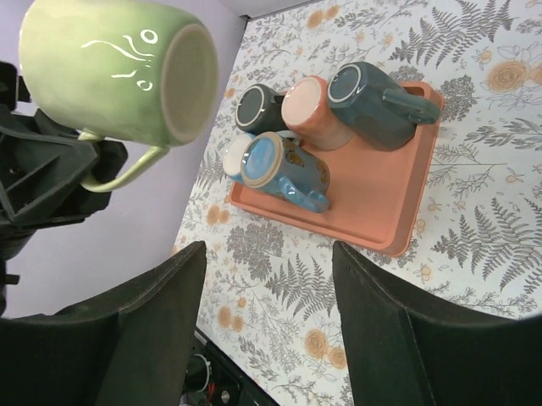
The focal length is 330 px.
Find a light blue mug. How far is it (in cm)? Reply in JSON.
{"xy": [277, 168], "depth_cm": 44.1}
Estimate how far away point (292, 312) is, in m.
0.529
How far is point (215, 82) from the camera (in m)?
0.230
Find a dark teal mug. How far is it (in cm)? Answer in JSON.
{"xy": [367, 101], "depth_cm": 37.6}
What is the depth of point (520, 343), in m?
0.040
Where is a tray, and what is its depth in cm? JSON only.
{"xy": [377, 185], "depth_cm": 45.9}
